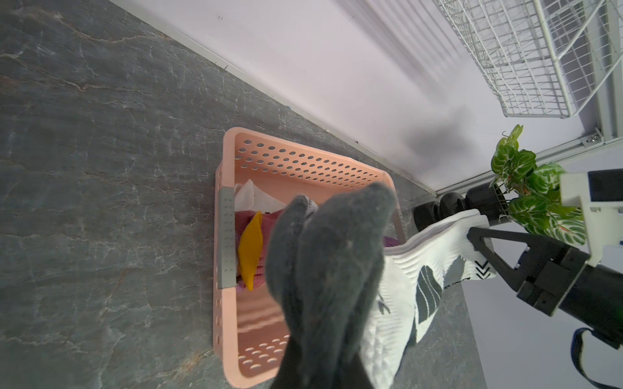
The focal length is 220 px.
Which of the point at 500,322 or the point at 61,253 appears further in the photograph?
the point at 500,322

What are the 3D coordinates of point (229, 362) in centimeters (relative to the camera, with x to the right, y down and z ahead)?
(-6.0, 11.3, 15.5)

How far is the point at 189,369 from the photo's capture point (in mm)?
204

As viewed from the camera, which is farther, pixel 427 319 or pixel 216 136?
pixel 216 136

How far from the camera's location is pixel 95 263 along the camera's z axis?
0.19 metres

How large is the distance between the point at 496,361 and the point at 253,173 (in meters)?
0.74

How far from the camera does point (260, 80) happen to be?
0.39 metres

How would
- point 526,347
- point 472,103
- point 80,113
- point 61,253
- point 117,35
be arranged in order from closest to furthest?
1. point 61,253
2. point 80,113
3. point 117,35
4. point 472,103
5. point 526,347

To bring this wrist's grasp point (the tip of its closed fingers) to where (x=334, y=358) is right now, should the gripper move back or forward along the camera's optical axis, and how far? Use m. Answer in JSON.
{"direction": "back", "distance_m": 0.037}

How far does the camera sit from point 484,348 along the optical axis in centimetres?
57.4

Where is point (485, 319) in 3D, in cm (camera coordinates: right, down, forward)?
(46.0, 32.1, 58.7)

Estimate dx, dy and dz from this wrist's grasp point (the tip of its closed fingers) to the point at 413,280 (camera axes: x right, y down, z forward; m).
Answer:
(0.091, 0.026, 0.105)

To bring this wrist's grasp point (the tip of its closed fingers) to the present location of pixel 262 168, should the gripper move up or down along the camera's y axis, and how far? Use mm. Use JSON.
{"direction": "up", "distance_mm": 80}

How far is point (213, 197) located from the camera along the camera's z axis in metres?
0.27

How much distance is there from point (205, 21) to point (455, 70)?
17.16 inches

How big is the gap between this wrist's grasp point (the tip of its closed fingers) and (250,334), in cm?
19.0

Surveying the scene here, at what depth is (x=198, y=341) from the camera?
21.5cm

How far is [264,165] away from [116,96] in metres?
0.17

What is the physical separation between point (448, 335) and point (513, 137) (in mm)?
415

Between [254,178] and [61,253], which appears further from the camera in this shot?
[254,178]

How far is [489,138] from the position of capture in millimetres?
563

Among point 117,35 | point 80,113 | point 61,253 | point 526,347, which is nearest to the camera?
point 61,253

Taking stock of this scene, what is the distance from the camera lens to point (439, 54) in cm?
38.4

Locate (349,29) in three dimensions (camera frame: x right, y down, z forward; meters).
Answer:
(0.056, -0.241, 0.346)

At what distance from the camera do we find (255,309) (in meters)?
0.25

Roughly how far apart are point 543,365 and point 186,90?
888 millimetres

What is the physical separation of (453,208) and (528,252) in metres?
0.31
